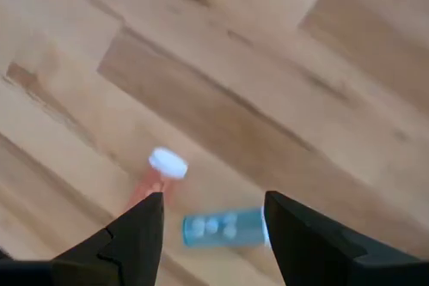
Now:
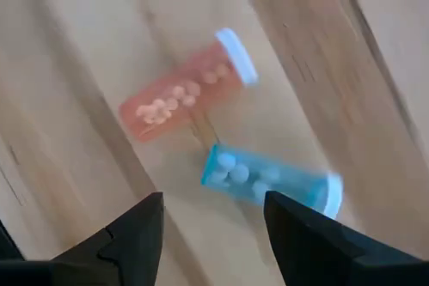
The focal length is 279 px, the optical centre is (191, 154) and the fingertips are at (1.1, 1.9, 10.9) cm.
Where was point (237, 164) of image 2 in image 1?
[206, 222]
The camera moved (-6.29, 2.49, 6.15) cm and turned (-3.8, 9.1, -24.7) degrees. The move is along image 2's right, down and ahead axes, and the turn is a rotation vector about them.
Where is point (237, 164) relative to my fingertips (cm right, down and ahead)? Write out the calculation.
Match in image 1: (206, 222)
Lens distortion: small
Without the rotation = (206, 222) rotated by (3.8, -9.1, 24.7) degrees = (137, 195)
Shift in x = 137 - 237 = -100 px
Pixels from centre = 137 - 191 = -54 px
Depth = (focal length × move right - pixels from centre × move ahead) / shift = (279 × (-6.29) - (-54) × 6.15) / (-100) = (-1754.91 - (-332.1)) / (-100) = -1422.81 / (-100) = 14.2 cm
Right of the camera = (x - centre x) × depth / focal length = (237 - 191) × 14.2 / 279 = 2.3 cm
Down from the camera = (y - centre y) × depth / focal length = (164 - 154) × 14.2 / 279 = 0.5 cm
Offset = (right, down, depth) - fingertips = (2.3, 0.5, 14.2) - (1.1, 1.9, 10.9) = (1.2, -1.4, 3.3) cm
Between the fingers? no
